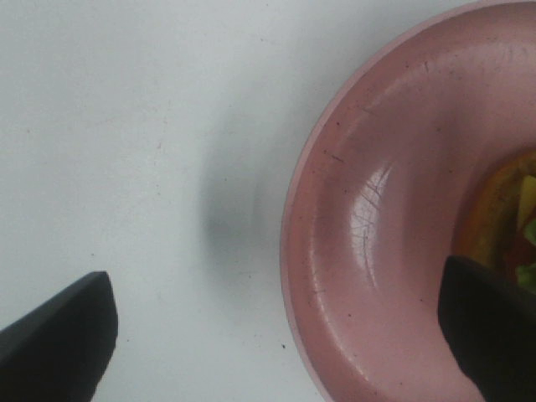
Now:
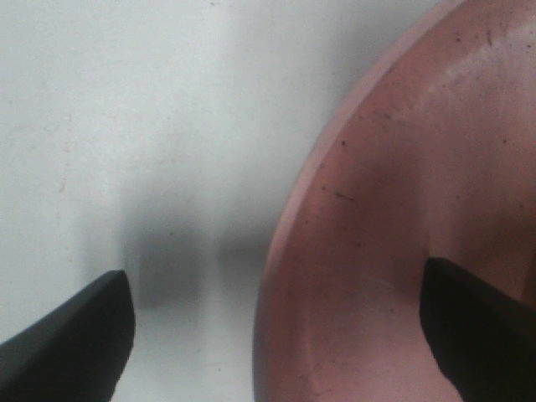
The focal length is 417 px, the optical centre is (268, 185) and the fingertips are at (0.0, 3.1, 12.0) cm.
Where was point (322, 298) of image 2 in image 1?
[321, 225]
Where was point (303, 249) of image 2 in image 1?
[310, 191]
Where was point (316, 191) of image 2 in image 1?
[319, 152]
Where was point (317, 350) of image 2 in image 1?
[317, 261]
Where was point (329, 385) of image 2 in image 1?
[324, 286]
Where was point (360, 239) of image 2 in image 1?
[346, 187]
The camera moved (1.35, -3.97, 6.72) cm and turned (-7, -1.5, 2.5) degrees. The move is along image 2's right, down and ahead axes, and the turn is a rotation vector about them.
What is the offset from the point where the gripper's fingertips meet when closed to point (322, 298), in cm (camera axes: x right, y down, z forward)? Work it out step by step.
In image 1: (321, 225)
Lens distortion: small
Without the rotation = (321, 225) rotated by (7, 1.5, -2.5) degrees = (332, 171)
Shift in y = 171 − 298 = -127 px
Pixels from centre = 171 − 185 = -14 px
Depth = (focal length × move down − pixels from centre × move ahead) / shift = (417 × (-3.97) − (-14) × 6.72) / (-127) = (-1655.49 − (-94.08)) / (-127) = -1561.41 / (-127) = 12.3 cm
Right of the camera = (x − centre x) × depth / focal length = (322 − 268) × 12.3 / 417 = 1.6 cm
Down from the camera = (y − centre y) × depth / focal length = (298 − 185) × 12.3 / 417 = 3.3 cm
From the fingertips = (right, down, depth) − fingertips = (1.6, 3.3, 12.3) − (0.0, 3.1, 12.0) = (1.6, 0.2, 0.3) cm
Between the fingers? yes
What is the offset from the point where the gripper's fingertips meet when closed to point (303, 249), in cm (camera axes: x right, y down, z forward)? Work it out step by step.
In image 1: (310, 191)
Lens distortion: small
Without the rotation = (310, 191) rotated by (7, 1.5, -2.5) degrees = (320, 138)
Shift in y = 138 − 249 = -111 px
Pixels from centre = 138 − 185 = -47 px
Depth = (focal length × move down − pixels from centre × move ahead) / shift = (417 × (-3.97) − (-47) × 6.72) / (-111) = (-1655.49 − (-315.84)) / (-111) = -1339.65 / (-111) = 12.1 cm
Right of the camera = (x − centre x) × depth / focal length = (303 − 268) × 12.1 / 417 = 1.0 cm
Down from the camera = (y − centre y) × depth / focal length = (249 − 185) × 12.1 / 417 = 1.9 cm
From the fingertips = (right, down, depth) − fingertips = (1.0, 1.9, 12.1) − (0.0, 3.1, 12.0) = (1.0, -1.2, 0.1) cm
Between the fingers? maybe
